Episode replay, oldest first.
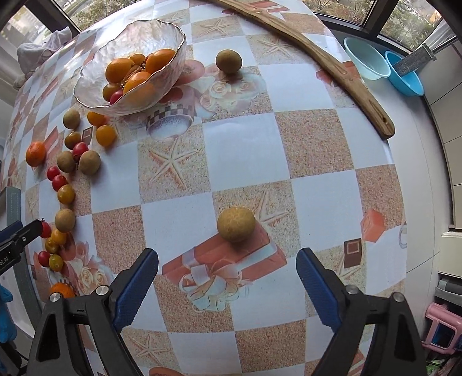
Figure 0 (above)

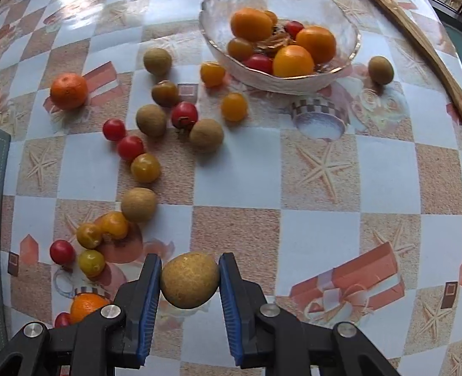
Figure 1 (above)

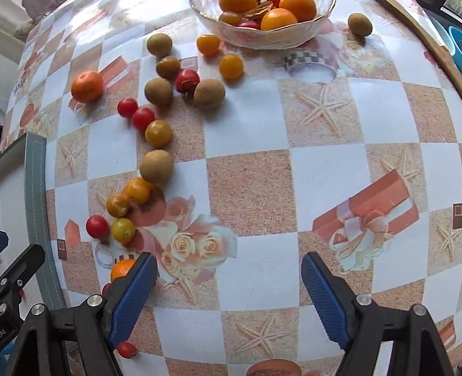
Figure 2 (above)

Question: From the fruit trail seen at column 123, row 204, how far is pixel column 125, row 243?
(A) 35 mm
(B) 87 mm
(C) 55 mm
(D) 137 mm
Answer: (A) 35 mm

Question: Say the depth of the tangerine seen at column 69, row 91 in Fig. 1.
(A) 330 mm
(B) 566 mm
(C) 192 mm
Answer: (C) 192 mm

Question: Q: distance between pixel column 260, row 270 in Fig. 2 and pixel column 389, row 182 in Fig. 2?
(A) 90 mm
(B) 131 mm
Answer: (B) 131 mm

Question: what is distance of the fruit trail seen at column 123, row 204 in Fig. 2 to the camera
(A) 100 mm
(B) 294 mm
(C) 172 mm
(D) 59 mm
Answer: (C) 172 mm

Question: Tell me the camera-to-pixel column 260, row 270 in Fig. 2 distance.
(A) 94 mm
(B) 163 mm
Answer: (B) 163 mm

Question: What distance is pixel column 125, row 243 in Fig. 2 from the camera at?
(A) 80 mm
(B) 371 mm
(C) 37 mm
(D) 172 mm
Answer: (D) 172 mm

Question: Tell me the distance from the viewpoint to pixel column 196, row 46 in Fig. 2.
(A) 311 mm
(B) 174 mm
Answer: (B) 174 mm

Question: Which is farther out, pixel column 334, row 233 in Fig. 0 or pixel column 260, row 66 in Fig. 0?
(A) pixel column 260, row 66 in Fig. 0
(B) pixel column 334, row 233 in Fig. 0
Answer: (A) pixel column 260, row 66 in Fig. 0

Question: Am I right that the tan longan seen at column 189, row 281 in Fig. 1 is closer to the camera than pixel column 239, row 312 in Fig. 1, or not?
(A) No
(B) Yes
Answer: (A) No

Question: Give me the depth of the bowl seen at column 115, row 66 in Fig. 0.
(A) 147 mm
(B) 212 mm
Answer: (A) 147 mm

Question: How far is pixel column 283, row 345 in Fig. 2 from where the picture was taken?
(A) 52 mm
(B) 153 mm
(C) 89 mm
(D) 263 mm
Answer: (B) 153 mm

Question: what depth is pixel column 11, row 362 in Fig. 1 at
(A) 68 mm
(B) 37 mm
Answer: (B) 37 mm

